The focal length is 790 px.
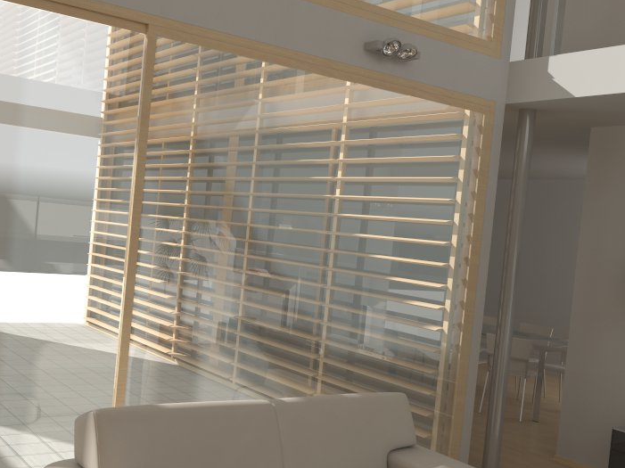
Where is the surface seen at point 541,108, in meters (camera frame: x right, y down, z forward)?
(1.65, -0.90, 5.78)

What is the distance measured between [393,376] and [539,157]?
4385 mm

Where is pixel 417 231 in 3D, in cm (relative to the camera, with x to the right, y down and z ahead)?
(70, -2, 531)

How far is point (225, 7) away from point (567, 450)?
439cm

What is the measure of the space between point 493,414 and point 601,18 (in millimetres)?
3259

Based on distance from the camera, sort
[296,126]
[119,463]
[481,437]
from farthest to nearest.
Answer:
[481,437] → [296,126] → [119,463]

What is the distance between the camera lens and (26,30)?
12.3 feet

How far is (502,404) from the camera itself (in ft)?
19.2

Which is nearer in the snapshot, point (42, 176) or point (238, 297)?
point (42, 176)

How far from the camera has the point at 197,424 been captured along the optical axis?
11.3ft

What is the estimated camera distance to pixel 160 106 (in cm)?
415

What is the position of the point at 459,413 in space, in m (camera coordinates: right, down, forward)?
(1.05, 1.28, 5.66)

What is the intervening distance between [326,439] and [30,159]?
197 cm

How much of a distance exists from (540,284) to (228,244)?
25.6ft

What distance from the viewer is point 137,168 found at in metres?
4.09

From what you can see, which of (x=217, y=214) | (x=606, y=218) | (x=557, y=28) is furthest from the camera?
(x=606, y=218)

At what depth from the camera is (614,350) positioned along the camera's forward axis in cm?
611

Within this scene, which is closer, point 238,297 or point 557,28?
point 238,297

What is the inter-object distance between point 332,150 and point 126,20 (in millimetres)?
1462

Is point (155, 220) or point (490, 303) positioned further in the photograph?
point (490, 303)

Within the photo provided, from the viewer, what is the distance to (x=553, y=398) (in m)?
9.23

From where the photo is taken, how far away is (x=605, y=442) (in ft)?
20.0

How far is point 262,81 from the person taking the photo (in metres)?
4.52
